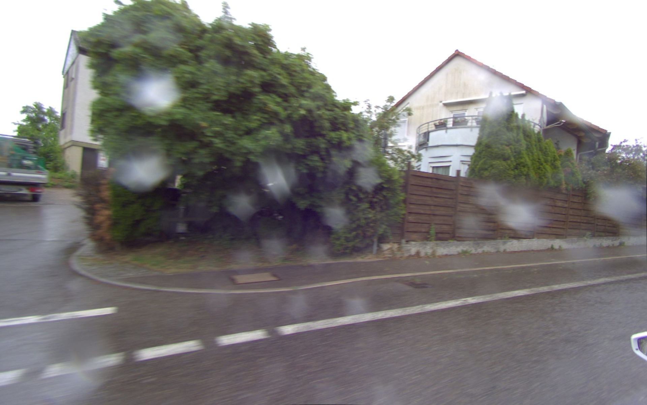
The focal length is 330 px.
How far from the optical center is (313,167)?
257 inches

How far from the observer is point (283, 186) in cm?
684

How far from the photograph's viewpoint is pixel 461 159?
13.2 metres

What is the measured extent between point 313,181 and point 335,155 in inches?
27.7

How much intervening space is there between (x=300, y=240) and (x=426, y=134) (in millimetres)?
8628

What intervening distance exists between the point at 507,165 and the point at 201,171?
894 cm

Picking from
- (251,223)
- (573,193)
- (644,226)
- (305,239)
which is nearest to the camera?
(305,239)

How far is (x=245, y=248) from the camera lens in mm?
7693

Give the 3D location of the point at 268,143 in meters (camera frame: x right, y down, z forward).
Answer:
(-0.98, -1.01, 5.70)

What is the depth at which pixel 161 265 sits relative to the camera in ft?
20.5

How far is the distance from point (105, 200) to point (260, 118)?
3656 millimetres

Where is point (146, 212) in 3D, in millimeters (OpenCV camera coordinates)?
(-3757, 159, 6924)

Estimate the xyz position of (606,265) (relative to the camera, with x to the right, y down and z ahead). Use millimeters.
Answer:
(7502, 1548, 8868)

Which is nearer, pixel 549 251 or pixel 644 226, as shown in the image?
pixel 549 251

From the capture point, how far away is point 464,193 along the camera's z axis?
380 inches

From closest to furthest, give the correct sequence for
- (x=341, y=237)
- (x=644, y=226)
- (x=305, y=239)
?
(x=341, y=237) < (x=305, y=239) < (x=644, y=226)

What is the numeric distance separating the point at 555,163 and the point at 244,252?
10.7 meters

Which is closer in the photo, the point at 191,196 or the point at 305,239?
the point at 191,196

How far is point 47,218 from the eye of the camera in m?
10.2

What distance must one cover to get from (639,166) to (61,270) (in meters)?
17.9

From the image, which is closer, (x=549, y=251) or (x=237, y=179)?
(x=237, y=179)

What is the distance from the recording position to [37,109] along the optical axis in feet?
130

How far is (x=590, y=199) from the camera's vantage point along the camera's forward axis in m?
12.8
